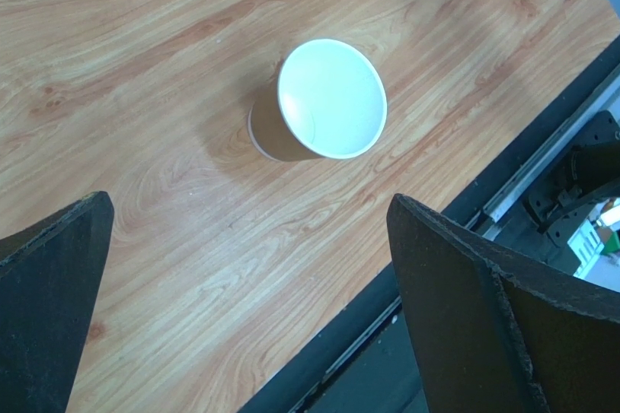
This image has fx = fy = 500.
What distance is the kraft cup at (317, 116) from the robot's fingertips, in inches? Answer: The kraft cup at (317, 116) lies roughly 10.6 inches from the fingertips.
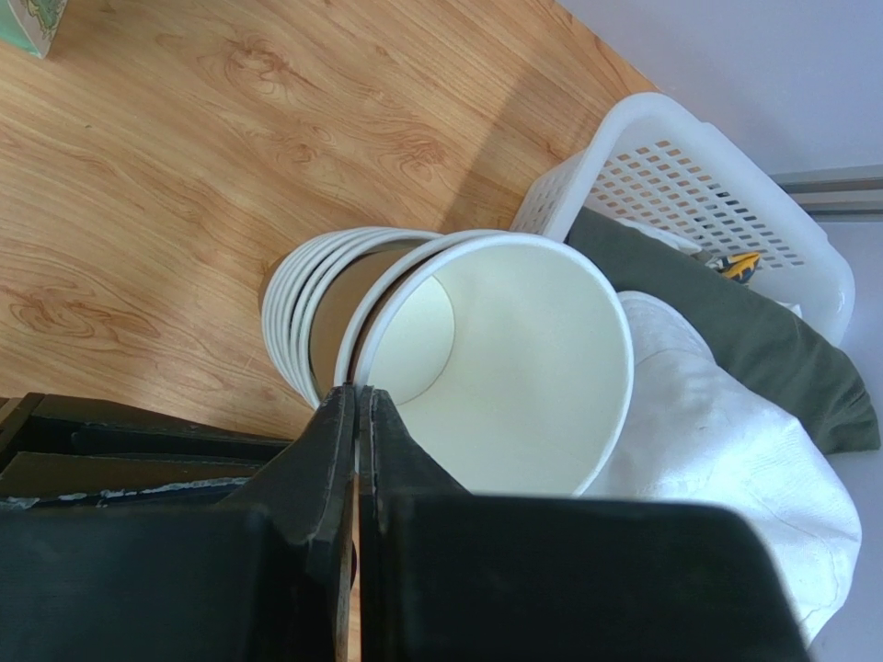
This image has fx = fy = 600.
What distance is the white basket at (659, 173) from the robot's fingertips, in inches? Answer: The white basket at (659, 173) lies roughly 13.0 inches from the fingertips.
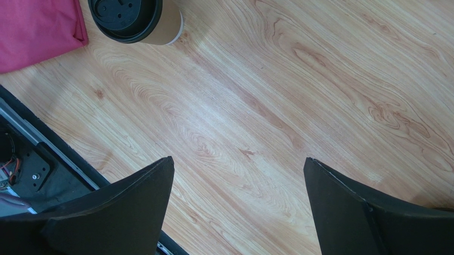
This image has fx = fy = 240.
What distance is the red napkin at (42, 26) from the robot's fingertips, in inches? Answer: The red napkin at (42, 26) lies roughly 16.8 inches from the fingertips.
